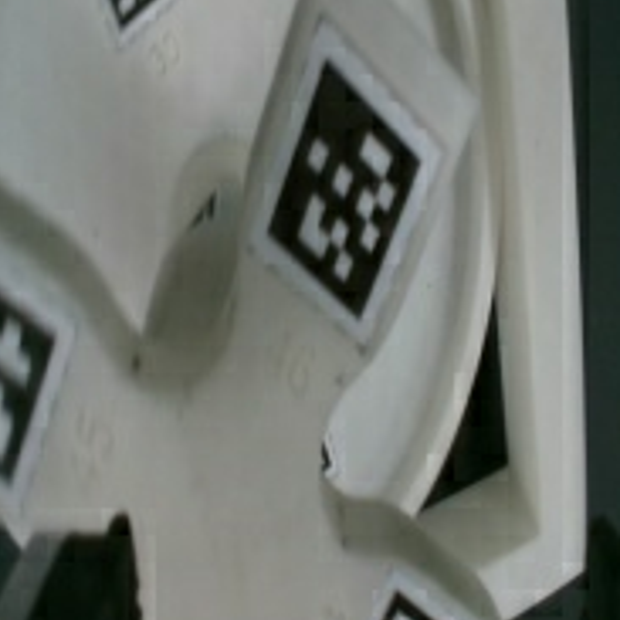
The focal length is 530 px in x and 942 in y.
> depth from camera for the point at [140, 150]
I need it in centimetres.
19.0 cm
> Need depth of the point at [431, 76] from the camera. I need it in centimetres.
8.9 cm
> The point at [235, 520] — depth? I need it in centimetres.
10.4 cm
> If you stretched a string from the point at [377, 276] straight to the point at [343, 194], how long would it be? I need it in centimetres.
1.1 cm
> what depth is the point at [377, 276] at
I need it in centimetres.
9.6 cm
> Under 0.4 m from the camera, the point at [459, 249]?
yes
